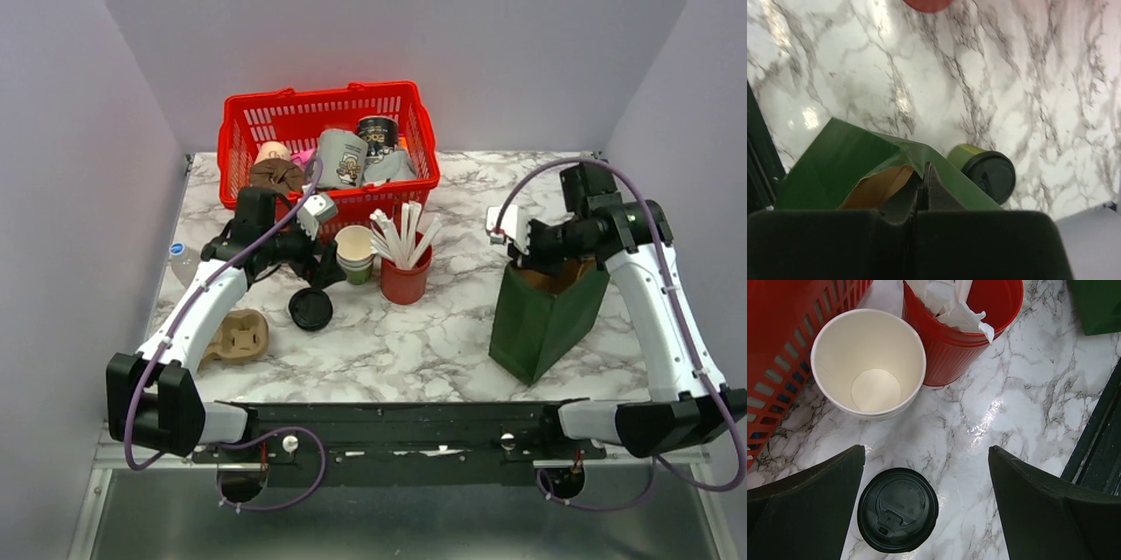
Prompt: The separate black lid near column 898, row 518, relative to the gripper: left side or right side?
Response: Left.

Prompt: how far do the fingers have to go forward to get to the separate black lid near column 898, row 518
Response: Roughly 5 millimeters.

